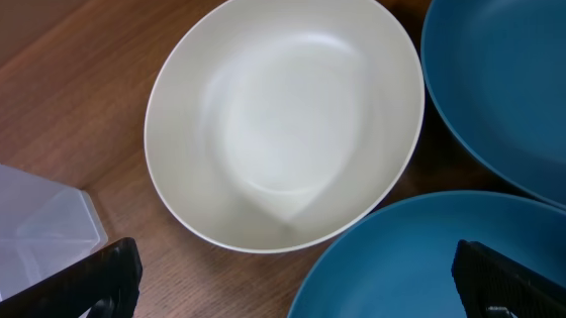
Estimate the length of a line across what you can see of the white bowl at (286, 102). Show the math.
Physical span ~ 20.0 cm
Edges: (163, 200), (405, 32)
Span in the image = sqrt((405 - 163)**2 + (200 - 32)**2) = 295 px
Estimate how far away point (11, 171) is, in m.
0.22
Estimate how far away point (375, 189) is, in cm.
20.6
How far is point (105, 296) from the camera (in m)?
0.08
